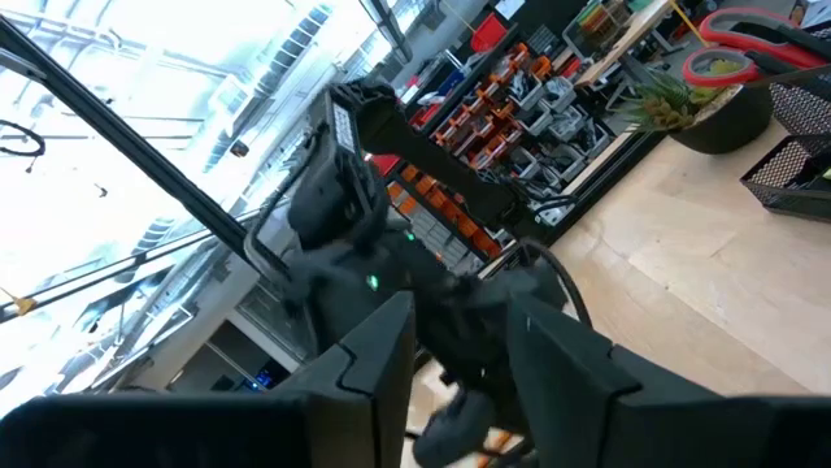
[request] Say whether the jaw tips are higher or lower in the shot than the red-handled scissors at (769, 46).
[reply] lower
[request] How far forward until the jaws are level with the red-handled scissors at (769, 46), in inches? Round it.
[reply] 10 inches
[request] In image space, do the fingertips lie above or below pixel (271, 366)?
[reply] above
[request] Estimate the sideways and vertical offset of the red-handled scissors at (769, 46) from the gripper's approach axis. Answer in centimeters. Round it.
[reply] 26 centimeters right / 8 centimeters up
